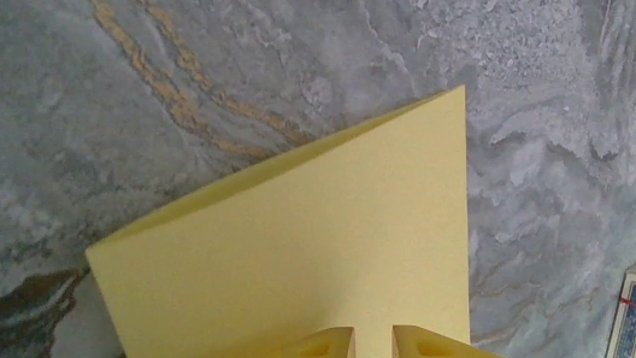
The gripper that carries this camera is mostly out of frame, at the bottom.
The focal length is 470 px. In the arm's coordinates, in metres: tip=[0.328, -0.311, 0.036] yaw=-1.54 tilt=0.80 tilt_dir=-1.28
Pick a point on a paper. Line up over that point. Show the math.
Paper: pixel (311, 234)
Where the gripper would land: (315, 317)
Gap right in the image: about 0.000 m
Gap up in the image: about 0.020 m
Image right, in the arm's axes = (cos(yaw), sin(yaw)) = (cos(-1.54), sin(-1.54)) = (0.031, -1.000)
Image up, in the arm's axes = (-sin(yaw), cos(yaw)) = (1.000, 0.031)
Move = gap right * image right + gap up * image up = 0.000 * (0.031, -1.000) + 0.020 * (1.000, 0.031) = (0.020, 0.001) m
Target = tip + move = (0.328, -0.311) + (0.020, 0.001) = (0.348, -0.310) m
Distance to move = sqrt(0.020^2 + 0.001^2) = 0.02002 m
Lined up to begin with (within 0.02 m)? 0.02002 >= 0.02, so no
